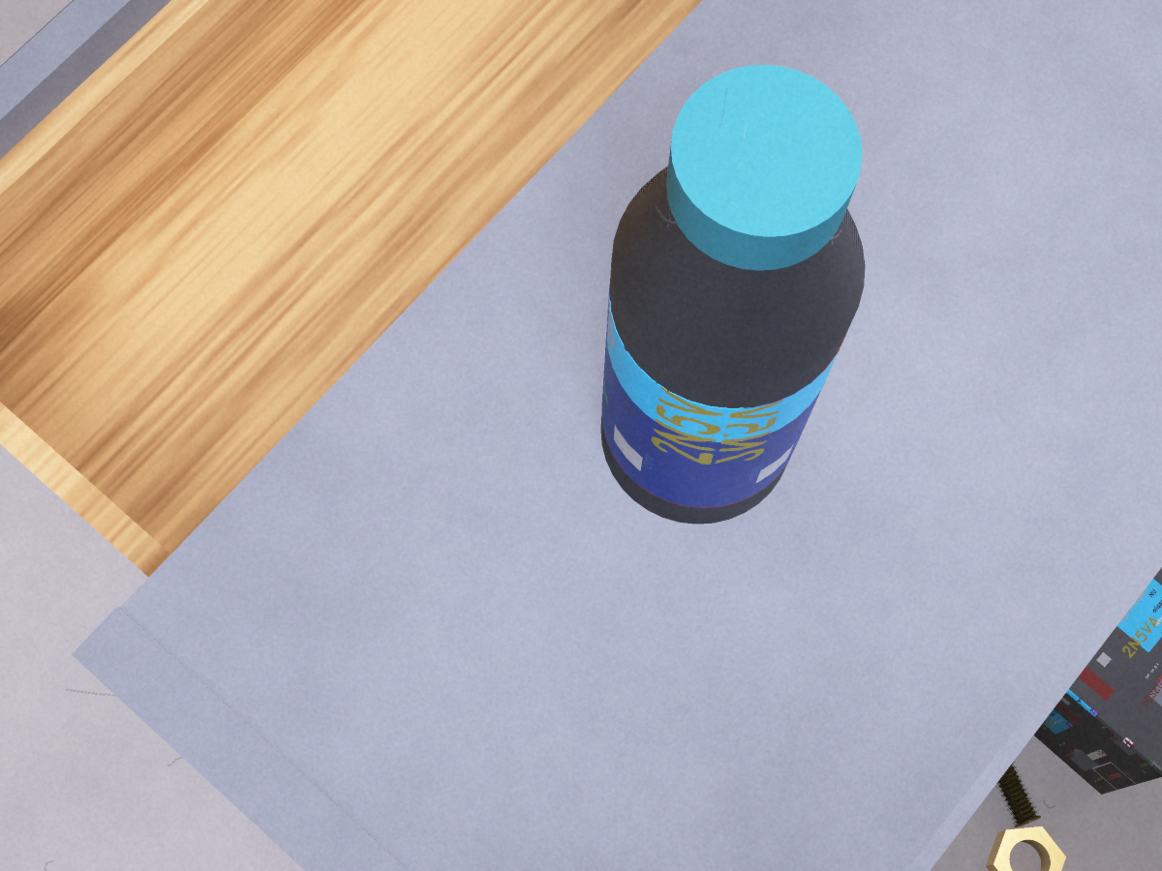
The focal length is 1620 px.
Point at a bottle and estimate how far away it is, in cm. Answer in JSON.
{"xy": [731, 294], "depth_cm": 27.1}
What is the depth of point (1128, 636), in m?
0.62
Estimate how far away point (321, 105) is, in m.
0.53
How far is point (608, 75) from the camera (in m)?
0.53
